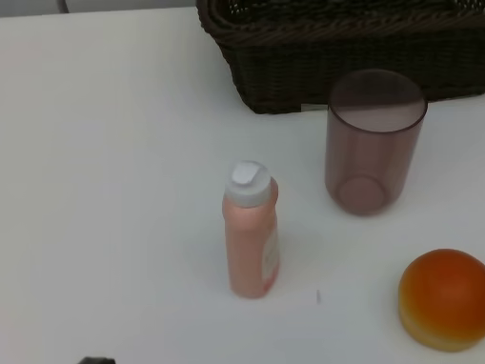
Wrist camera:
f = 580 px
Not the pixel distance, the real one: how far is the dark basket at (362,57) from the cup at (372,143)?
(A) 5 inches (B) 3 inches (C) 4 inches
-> A
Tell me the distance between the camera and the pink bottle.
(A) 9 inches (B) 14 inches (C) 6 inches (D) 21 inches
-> B
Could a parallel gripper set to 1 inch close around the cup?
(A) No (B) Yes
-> A
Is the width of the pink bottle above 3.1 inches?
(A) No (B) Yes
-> A
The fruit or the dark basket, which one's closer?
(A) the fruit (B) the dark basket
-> A
